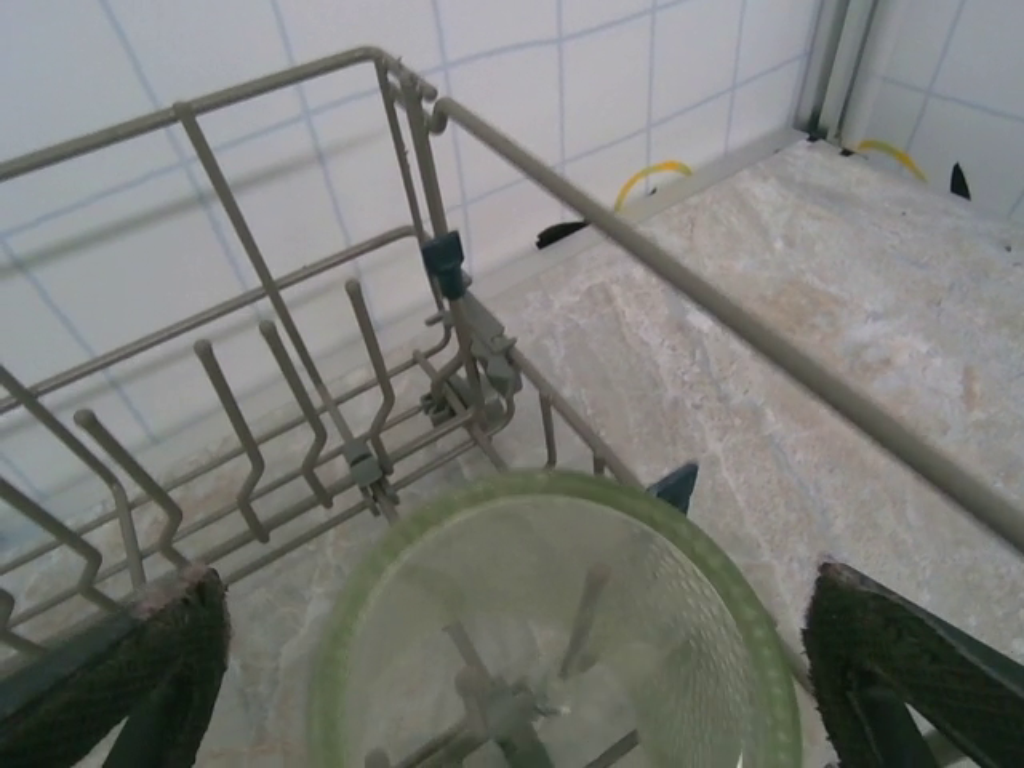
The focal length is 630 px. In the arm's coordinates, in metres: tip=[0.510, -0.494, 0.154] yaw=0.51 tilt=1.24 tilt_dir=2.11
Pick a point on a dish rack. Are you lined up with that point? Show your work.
Dish rack: at (482, 372)
Spot straight below the gripper: (518, 602)
Error right in the picture ≈ -0.018 m
Error up in the picture ≈ 0.119 m
Picture right, in the arm's axes = (cos(yaw), sin(yaw)) = (cos(0.51), sin(0.51)) = (0.873, 0.488)
Picture up, in the arm's axes = (-sin(yaw), cos(yaw)) = (-0.488, 0.873)
Move = error right × picture right + error up × picture up = -0.018 × (0.873, 0.488) + 0.119 × (-0.488, 0.873) = (-0.074, 0.095) m
Target = tip + move = (0.510, -0.494) + (-0.074, 0.095) = (0.436, -0.399) m
Length of the move = √((-0.074)² + 0.095²) = 0.120 m
Lined up (within 0.02 m)? 0.120 ≥ 0.02, so no
